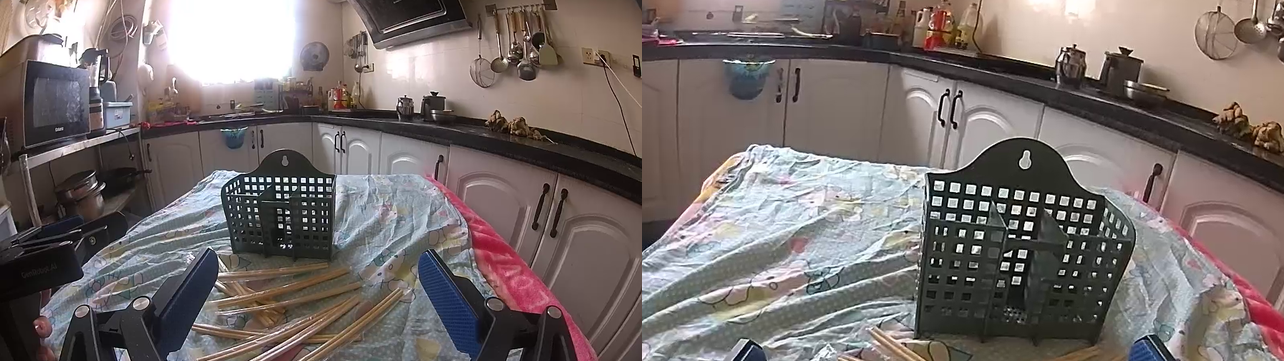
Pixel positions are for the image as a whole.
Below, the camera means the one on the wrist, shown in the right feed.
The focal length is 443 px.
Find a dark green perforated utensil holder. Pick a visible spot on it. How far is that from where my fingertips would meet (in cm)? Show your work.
Where the fingertips would meet: at (939, 342), depth ≈ 13.1 cm
Dark green perforated utensil holder: at (1024, 251), depth ≈ 36.4 cm
Ahead = object depth − fingertip depth = 36.4 − 13.1 = 23.3 cm
Right of the fingertips ≈ 7.0 cm
Down from the fingertips ≈ -1.4 cm
Distance = √(ahead² + right² + down²) = √(23.3² + 7.0² + (-1.4)²) = 24.4 cm
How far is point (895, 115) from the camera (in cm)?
169.5
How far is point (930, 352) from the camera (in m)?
0.338
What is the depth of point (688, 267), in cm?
38.9
